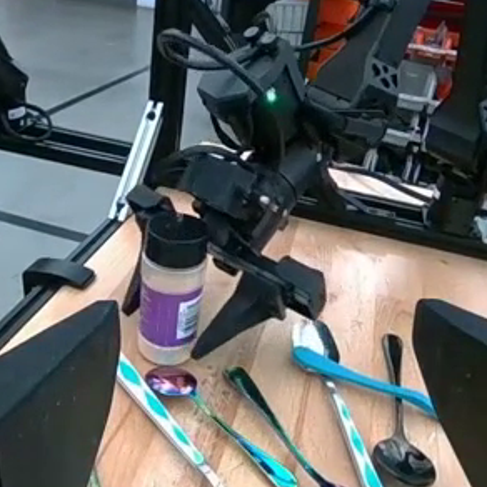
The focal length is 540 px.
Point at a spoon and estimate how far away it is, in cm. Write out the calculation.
Position in the image: (170, 381)
Opposite edges: (156, 369), (296, 480)
Span in pixels = √((296 − 156)² + (480 − 369)²) = 179 px
Actual span ≈ 12.6 cm
Depth = focal length × actual span ÷ span in pixels = 540 × 12.6 ÷ 179 = 38.0 cm
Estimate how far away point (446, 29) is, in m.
2.039
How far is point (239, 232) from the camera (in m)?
0.417
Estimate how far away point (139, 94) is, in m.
3.775
